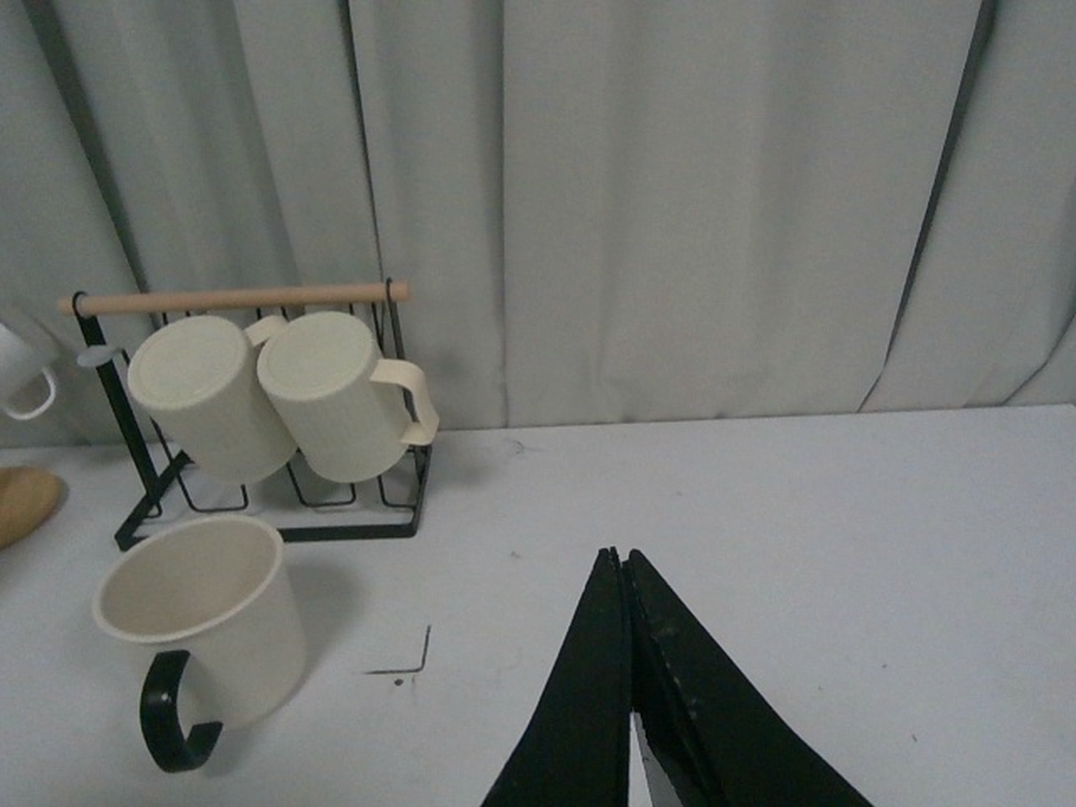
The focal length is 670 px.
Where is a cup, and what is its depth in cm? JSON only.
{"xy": [199, 601], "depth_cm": 40.1}
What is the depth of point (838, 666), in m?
0.39
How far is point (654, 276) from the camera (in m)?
0.54
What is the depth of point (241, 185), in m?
0.48
